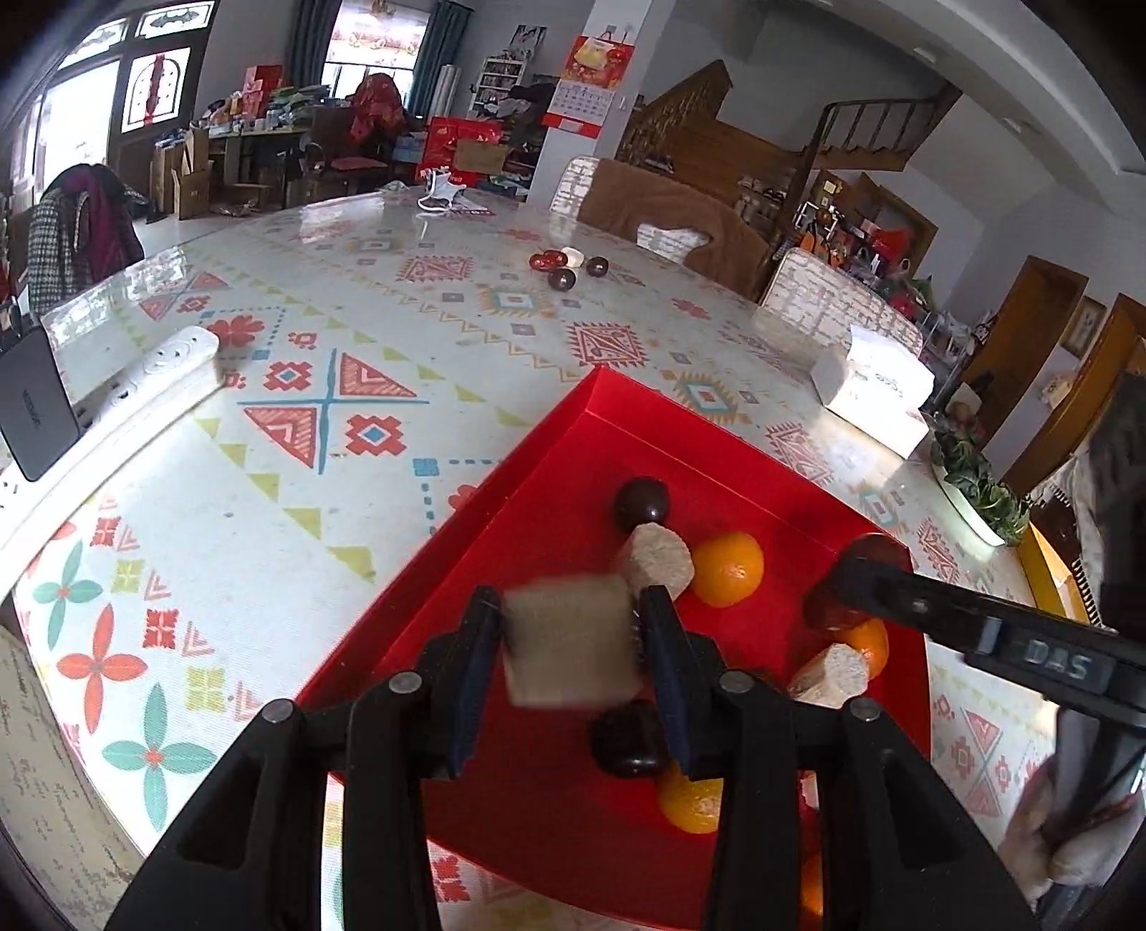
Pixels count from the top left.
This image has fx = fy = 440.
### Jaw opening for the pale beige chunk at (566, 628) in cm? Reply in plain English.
Just about 3.4cm.

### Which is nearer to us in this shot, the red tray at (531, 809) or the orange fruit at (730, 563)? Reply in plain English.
The red tray is nearer.

